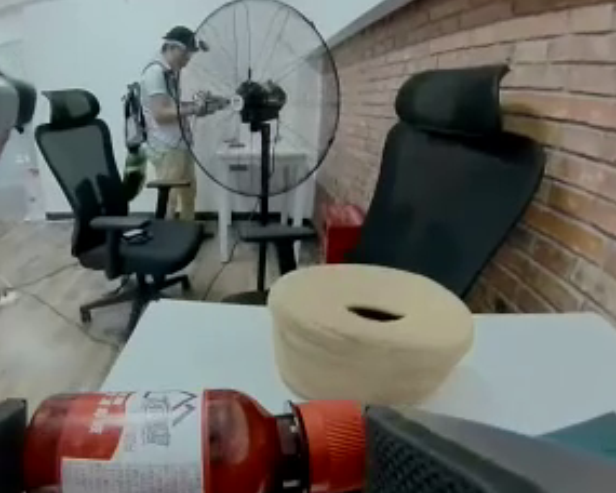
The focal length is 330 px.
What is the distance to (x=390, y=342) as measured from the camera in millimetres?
302

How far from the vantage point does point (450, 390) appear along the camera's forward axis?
38.3 centimetres

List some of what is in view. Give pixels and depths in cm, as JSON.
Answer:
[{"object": "small bottle", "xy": [180, 461], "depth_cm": 6.9}]

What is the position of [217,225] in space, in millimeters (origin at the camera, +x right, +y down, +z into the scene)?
(-775, -184, 2766)

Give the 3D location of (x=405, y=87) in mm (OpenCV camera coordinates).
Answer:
(291, -439, 915)

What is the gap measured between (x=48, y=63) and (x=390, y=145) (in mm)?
3031

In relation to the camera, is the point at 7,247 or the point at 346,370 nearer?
the point at 346,370

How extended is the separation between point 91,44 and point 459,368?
326.0cm

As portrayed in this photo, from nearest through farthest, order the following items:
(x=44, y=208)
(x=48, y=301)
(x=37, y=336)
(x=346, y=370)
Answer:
(x=346, y=370) < (x=37, y=336) < (x=48, y=301) < (x=44, y=208)

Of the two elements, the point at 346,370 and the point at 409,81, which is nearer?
the point at 346,370

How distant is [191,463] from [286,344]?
264 millimetres

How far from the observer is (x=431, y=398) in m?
0.366

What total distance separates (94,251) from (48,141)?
52.5 cm

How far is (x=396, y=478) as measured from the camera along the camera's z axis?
0.245ft

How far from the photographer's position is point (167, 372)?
1.096 feet

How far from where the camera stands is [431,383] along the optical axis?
33.8 cm

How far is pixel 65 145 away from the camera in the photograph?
1122 millimetres

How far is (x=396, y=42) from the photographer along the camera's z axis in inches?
53.10
